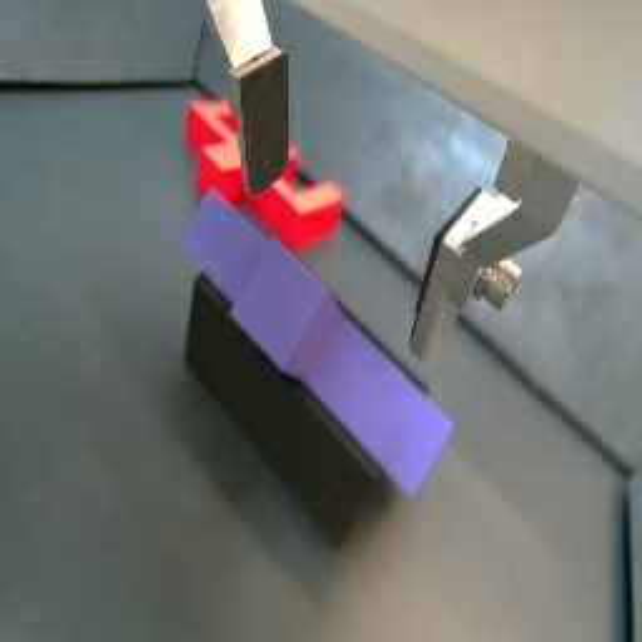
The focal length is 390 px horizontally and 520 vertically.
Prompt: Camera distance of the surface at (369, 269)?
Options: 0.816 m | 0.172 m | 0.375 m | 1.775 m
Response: 0.375 m

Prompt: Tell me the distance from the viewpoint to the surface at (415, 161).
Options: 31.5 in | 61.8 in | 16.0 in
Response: 16.0 in

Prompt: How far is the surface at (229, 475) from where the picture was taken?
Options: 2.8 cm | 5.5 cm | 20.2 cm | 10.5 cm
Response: 20.2 cm

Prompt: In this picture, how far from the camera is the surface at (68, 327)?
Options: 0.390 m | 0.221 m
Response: 0.221 m

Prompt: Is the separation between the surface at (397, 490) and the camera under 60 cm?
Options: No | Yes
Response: Yes

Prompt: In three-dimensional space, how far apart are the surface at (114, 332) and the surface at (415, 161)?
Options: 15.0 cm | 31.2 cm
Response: 31.2 cm

